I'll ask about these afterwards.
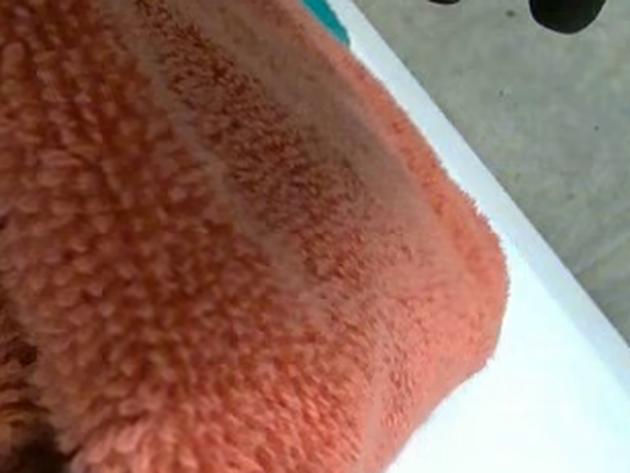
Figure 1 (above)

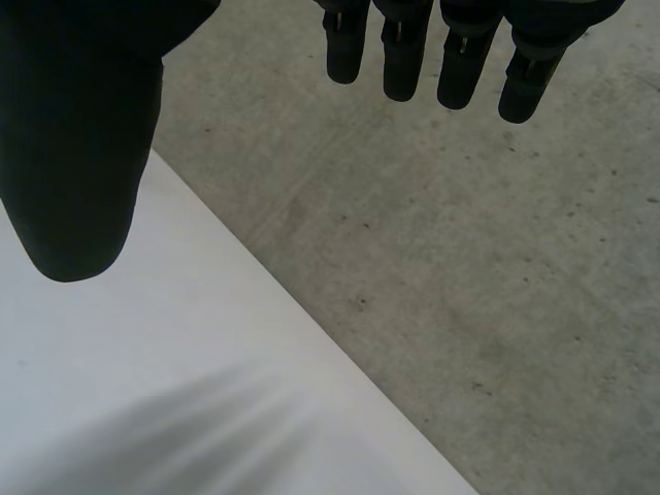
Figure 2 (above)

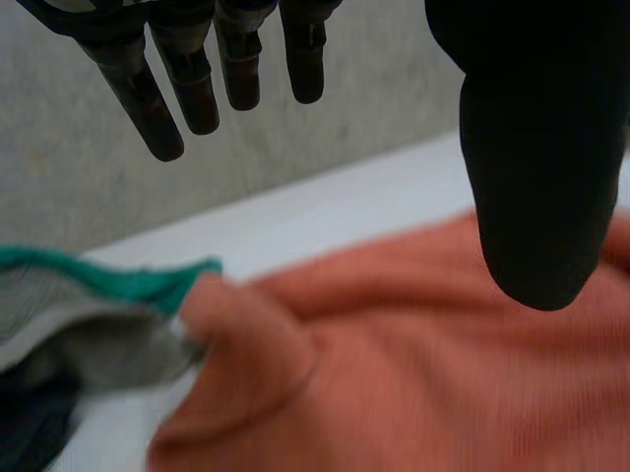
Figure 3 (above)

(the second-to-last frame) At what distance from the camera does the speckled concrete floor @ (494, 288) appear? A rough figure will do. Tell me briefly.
About 577 millimeters from the camera.
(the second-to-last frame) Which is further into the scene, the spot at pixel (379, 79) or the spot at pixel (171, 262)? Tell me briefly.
The spot at pixel (379, 79), I'd say.
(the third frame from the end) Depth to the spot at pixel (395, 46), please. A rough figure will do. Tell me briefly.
Roughly 776 millimeters.
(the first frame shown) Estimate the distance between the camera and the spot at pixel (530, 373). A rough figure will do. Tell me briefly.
Roughly 354 millimeters.
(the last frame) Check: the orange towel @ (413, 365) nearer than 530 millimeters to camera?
Yes
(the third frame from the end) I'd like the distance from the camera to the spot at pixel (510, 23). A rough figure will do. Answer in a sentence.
I'd estimate 723 millimeters.
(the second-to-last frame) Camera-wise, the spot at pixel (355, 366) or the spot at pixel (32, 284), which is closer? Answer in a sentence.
Pretty sure it's the spot at pixel (32, 284).
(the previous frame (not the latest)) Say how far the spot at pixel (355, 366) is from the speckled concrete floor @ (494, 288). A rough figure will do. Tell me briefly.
Around 234 millimeters.
